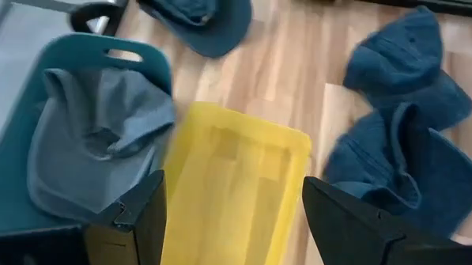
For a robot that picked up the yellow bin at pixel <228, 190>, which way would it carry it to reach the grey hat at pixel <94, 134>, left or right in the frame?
left

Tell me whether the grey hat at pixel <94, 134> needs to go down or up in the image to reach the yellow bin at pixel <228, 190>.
down

